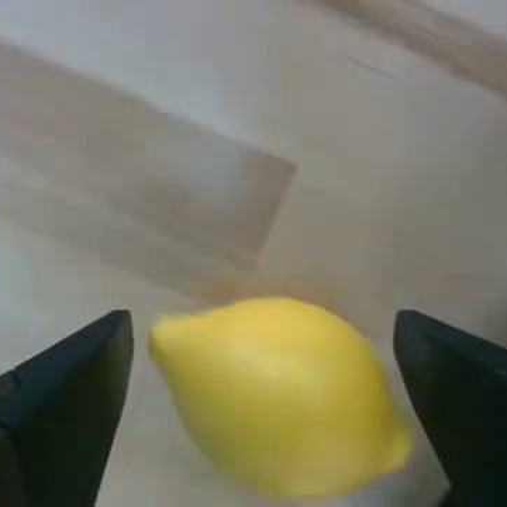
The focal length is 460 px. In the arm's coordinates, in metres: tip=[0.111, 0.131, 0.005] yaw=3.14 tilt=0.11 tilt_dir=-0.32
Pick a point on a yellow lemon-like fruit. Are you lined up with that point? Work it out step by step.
Yellow lemon-like fruit: pixel (273, 372)
Going straight down, the gripper lands at: (277, 328)
Gap right in the image ≈ 0.000 m
Gap up in the image ≈ -0.007 m
Image right, in the arm's axes = (cos(yaw), sin(yaw)) = (cos(3.14), sin(3.14)) = (-1.000, 0.002)
Image up, in the arm's axes = (-sin(yaw), cos(yaw)) = (-0.002, -1.000)
Move = gap right × image right + gap up × image up = 0.000 × (-1.000, 0.002) + (-0.007) × (-0.002, -1.000) = (0.000, 0.007) m
Target = tip + move = (0.111, 0.131) + (0.000, 0.007) = (0.111, 0.138) m
Length of the move = √(0.000² + 0.007²) = 0.007 m
Lined up (within 0.02 m)? 0.007 < 0.02, so yes
